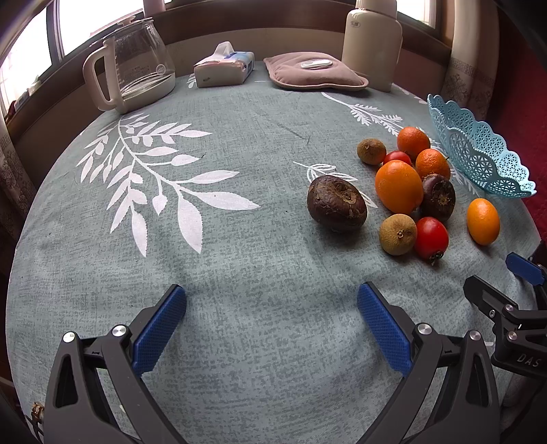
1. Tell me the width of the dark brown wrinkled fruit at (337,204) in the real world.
Approximately 4.1 cm.
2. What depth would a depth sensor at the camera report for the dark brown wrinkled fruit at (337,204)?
Approximately 12.0 cm.
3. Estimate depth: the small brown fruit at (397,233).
Approximately 11.3 cm.
